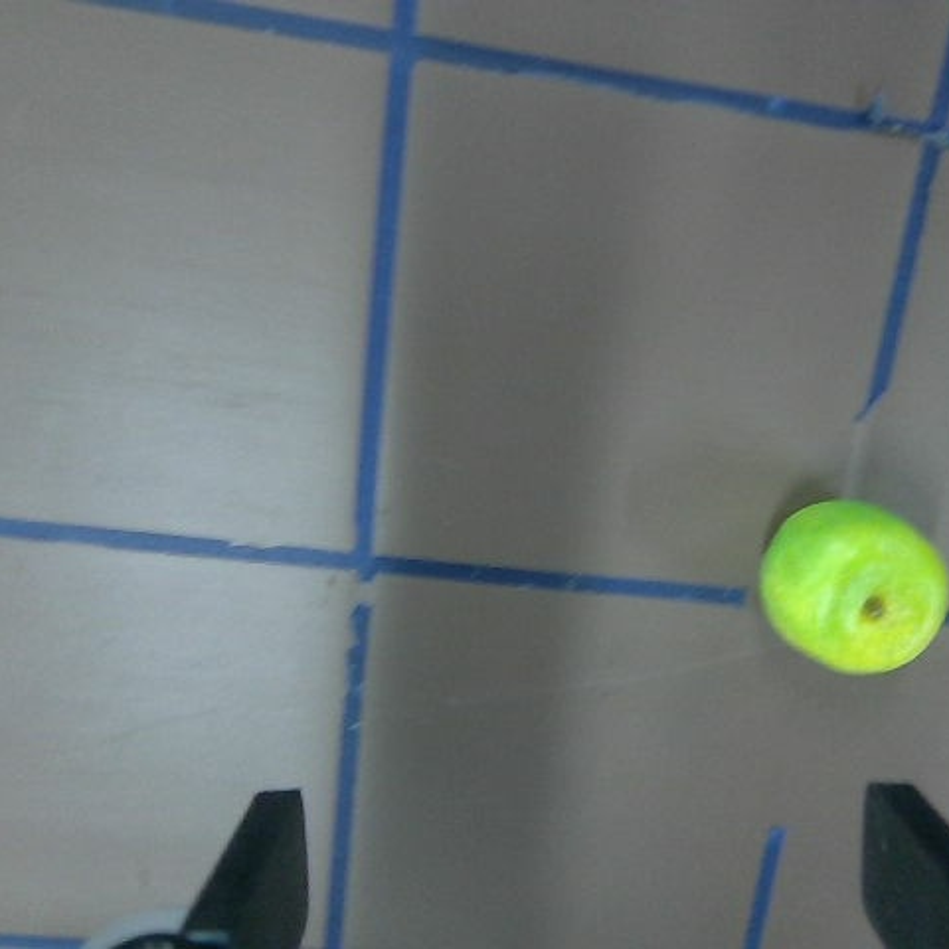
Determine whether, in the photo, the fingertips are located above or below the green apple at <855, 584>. Below.
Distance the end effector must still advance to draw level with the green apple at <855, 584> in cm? About 28.0 centimeters.
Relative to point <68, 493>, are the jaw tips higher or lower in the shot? Lower.
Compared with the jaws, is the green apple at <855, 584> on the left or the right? Right.
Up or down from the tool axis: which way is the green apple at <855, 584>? Down.
